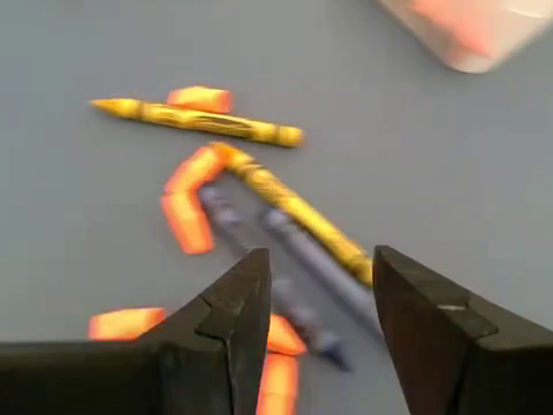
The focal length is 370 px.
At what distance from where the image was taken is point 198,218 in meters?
0.149

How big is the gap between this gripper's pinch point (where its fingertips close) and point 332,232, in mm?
44

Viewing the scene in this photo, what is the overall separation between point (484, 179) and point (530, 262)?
0.136ft

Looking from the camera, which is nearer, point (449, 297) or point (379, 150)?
point (449, 297)

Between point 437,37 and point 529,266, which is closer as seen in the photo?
point 529,266

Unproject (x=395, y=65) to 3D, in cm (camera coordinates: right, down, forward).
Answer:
(6.2, -7.4, 19.2)

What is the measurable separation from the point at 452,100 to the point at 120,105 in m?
0.159

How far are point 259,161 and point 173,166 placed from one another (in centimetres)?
3.8

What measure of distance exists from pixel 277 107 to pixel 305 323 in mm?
99

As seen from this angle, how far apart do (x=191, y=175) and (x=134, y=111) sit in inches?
1.64

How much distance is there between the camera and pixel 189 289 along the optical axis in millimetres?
146

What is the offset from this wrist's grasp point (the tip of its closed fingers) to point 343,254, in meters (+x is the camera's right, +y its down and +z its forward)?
(0.014, 0.000, 0.040)

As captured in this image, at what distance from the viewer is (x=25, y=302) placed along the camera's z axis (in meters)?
0.140

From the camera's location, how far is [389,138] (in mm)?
176

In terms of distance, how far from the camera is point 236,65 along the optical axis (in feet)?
0.605

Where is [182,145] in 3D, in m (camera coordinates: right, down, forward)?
(-0.042, -0.027, 0.167)

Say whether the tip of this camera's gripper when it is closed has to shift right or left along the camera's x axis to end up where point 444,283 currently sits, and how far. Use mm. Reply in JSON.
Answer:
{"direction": "right", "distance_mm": 24}

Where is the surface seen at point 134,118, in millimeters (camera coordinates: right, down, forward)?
(-63, -40, 167)

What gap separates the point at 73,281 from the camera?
0.144m

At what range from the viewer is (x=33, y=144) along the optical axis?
0.530 ft

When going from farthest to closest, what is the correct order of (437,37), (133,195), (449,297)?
(437,37), (133,195), (449,297)

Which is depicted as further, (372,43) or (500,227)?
(372,43)

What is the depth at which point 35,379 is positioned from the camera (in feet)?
0.115

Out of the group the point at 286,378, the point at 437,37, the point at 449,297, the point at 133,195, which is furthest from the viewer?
the point at 437,37

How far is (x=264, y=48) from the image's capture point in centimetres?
18.9

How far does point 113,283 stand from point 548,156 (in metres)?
0.208

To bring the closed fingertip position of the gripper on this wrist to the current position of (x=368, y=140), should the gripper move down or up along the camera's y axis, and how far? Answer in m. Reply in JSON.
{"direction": "up", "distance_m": 0.050}
